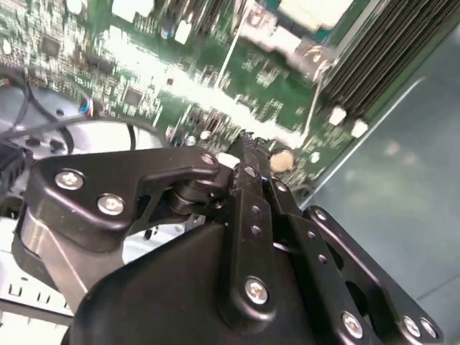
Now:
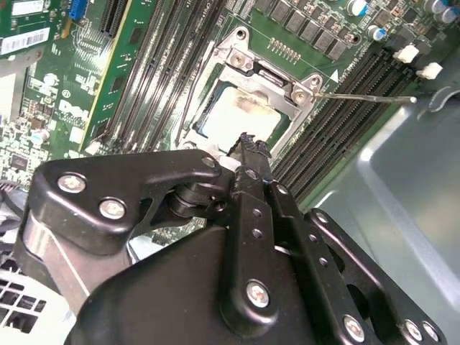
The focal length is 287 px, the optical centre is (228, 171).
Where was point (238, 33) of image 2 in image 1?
out of view
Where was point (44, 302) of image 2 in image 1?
hidden
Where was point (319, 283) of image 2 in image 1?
on the gripper
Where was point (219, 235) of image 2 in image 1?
on the gripper
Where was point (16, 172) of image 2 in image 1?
[46, 60]
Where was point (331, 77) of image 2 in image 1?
out of view
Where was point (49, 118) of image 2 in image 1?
out of view
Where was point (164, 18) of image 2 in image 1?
out of view
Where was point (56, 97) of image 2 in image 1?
out of view
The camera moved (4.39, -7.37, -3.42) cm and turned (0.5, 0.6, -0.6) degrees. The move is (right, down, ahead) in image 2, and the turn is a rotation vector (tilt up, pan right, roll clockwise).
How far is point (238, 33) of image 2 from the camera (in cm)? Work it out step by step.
In image 1: out of view, so can't triangulate
Depth by eye ≈ 16.8 cm
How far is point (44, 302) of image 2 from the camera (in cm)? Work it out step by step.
In image 1: hidden, so can't triangulate
Depth by eye ≈ 23.8 cm
